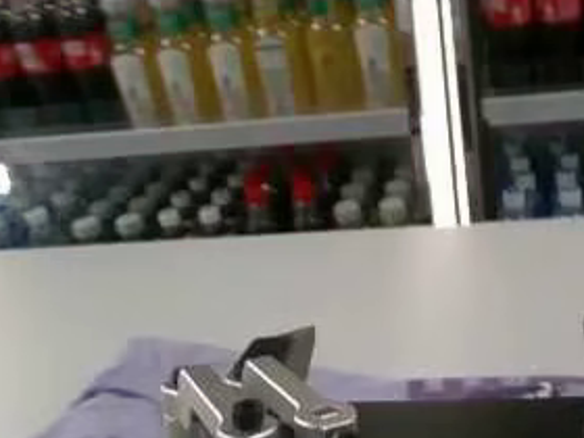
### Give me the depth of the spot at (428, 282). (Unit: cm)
~38.7 centimetres

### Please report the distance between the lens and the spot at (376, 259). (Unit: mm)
~425 millimetres

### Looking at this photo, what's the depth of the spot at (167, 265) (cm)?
~47.4 centimetres

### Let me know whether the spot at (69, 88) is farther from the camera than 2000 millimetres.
no

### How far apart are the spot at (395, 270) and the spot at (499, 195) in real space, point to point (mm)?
~726 millimetres

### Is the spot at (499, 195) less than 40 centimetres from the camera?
no

